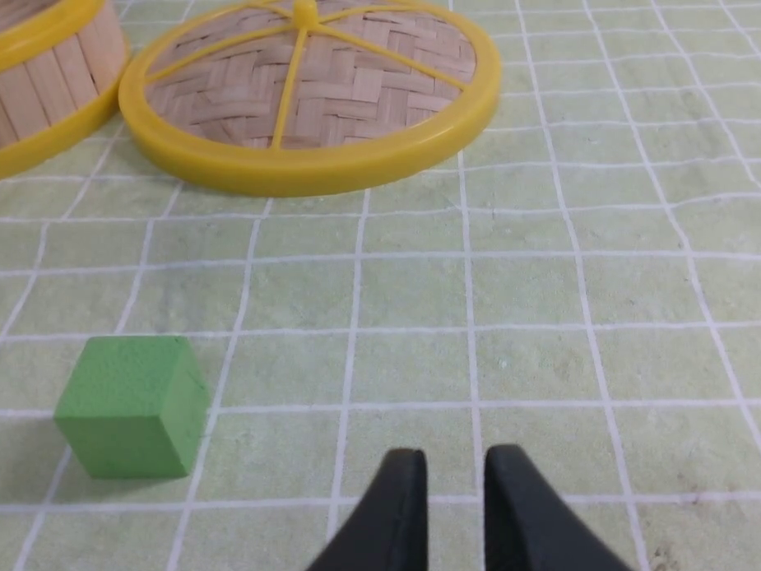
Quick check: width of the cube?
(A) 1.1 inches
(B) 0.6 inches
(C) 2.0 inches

(C)

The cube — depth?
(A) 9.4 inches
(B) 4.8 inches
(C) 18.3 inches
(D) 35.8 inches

(A)

